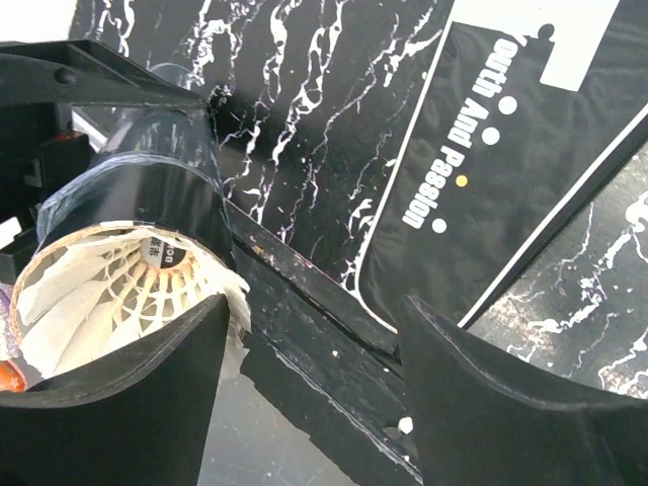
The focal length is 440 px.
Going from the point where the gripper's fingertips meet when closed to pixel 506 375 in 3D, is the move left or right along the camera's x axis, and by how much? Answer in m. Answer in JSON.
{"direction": "right", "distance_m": 0.038}

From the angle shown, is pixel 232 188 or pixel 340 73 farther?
pixel 232 188

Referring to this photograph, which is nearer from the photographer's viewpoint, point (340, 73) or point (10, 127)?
point (10, 127)

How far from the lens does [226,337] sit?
0.142 m

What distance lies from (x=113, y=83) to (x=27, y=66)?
4.1cm

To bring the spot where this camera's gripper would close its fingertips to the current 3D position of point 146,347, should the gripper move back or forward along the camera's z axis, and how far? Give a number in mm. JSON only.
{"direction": "back", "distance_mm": 54}

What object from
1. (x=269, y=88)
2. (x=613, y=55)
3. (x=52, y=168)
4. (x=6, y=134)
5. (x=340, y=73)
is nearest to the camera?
(x=6, y=134)

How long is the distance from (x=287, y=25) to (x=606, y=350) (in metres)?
0.388

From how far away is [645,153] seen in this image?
297 millimetres

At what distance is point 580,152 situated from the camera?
30.3 centimetres

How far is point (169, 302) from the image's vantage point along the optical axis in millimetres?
141

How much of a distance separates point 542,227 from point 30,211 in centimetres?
33.1

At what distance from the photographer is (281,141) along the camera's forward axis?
433mm

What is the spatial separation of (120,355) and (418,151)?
1.006 ft

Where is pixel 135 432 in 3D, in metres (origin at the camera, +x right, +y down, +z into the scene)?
(-0.032, 0.032, 0.073)

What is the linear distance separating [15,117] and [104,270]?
14.7 centimetres

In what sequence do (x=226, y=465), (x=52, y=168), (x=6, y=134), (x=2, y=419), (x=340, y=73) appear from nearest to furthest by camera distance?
1. (x=2, y=419)
2. (x=6, y=134)
3. (x=52, y=168)
4. (x=340, y=73)
5. (x=226, y=465)

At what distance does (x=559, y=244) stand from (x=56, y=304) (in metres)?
0.323

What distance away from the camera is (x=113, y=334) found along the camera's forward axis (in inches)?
5.28

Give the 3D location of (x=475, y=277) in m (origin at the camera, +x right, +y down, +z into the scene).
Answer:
(0.116, 0.027, 0.337)

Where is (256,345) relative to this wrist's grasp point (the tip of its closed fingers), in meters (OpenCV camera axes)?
(-0.068, 0.088, 0.314)

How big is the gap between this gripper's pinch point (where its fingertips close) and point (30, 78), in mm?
174

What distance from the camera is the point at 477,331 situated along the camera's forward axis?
0.359 m

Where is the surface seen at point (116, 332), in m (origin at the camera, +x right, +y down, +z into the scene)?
(-0.065, 0.028, 0.135)

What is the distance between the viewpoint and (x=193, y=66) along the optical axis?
1.571 ft

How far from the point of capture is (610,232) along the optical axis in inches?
12.21

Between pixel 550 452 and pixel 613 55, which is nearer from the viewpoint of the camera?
pixel 550 452
